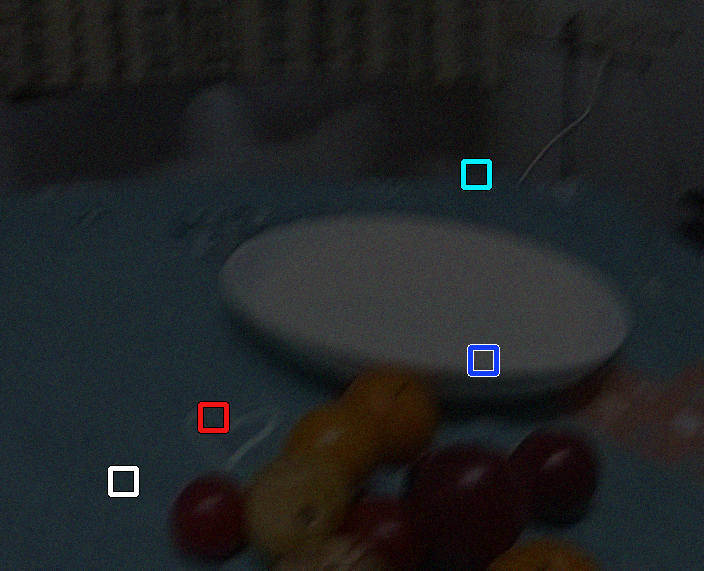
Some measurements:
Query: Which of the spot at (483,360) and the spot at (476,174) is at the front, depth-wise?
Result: The spot at (483,360) is closer to the camera.
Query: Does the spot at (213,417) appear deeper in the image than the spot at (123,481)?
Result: Yes.
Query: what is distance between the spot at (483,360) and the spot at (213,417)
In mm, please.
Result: It comes to 163 mm.
